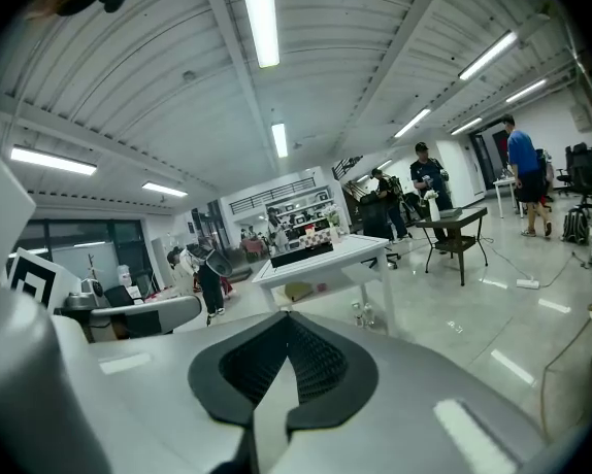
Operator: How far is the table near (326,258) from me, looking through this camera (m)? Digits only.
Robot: 0.87
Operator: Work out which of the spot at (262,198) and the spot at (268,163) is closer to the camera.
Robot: spot at (268,163)
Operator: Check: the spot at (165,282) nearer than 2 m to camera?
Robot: Nope
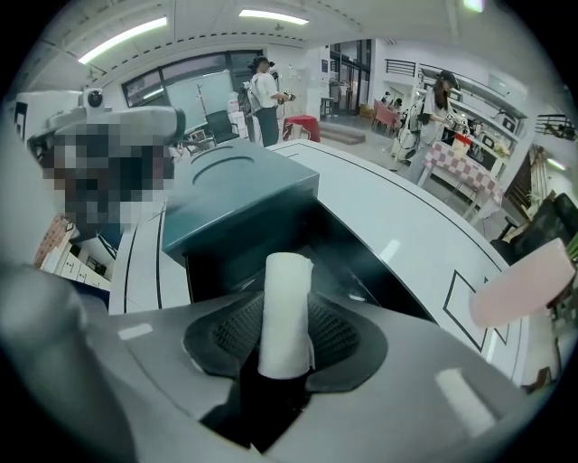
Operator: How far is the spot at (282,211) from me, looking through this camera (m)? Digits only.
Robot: 0.13
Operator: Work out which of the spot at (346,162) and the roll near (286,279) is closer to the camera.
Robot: roll near (286,279)
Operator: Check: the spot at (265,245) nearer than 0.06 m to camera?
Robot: Nope
